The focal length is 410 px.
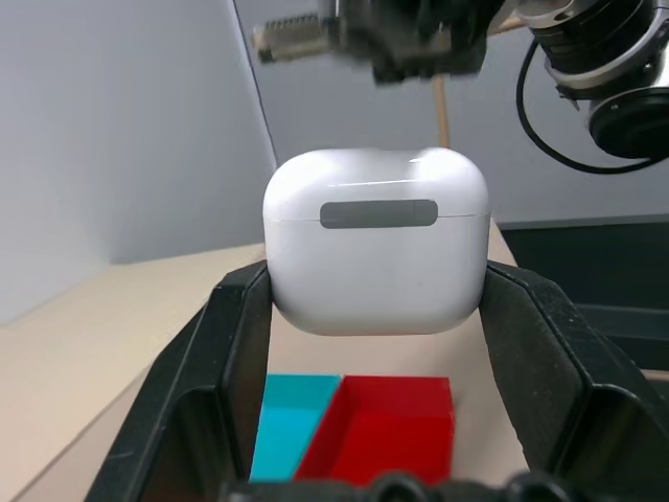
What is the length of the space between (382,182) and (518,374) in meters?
0.045

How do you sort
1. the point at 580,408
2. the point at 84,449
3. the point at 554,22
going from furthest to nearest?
1. the point at 84,449
2. the point at 554,22
3. the point at 580,408

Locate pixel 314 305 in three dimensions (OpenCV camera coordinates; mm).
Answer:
(-4, 12, 92)

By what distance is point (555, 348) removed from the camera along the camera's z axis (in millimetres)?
63

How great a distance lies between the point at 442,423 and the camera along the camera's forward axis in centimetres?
25.1

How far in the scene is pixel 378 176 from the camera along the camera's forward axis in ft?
0.282

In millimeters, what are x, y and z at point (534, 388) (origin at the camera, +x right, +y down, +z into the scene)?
(34, 23, 68)

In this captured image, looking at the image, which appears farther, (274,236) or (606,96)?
(606,96)

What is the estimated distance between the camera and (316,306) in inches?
3.63

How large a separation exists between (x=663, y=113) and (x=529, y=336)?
0.854 feet

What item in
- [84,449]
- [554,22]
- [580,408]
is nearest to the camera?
[580,408]

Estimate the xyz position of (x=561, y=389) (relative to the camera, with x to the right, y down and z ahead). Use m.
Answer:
(0.034, 0.020, 0.061)

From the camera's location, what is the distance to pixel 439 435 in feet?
0.799

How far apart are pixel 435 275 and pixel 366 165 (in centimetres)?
2.8

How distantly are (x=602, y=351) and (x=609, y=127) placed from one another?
26.7 centimetres

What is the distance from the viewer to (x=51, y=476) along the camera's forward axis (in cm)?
29.6

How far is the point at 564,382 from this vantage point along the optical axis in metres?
0.061

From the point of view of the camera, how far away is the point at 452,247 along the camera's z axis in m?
0.086

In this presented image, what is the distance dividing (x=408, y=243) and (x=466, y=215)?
0.013m

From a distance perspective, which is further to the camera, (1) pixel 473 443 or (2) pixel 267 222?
(1) pixel 473 443

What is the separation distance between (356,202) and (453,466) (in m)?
0.193

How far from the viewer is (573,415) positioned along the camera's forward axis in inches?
2.33

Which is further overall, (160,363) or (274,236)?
(274,236)
